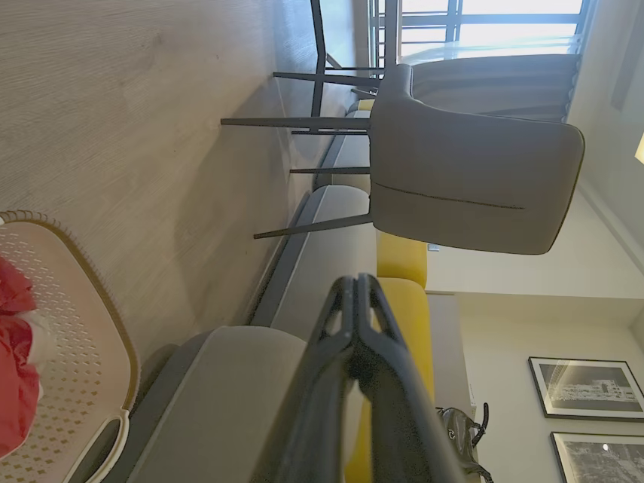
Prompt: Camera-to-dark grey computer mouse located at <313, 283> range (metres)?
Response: This image doesn't seem to have a dark grey computer mouse in it.

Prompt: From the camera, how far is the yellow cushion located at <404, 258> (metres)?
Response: 2.24 meters

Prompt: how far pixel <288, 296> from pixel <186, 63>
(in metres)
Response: 0.71 meters

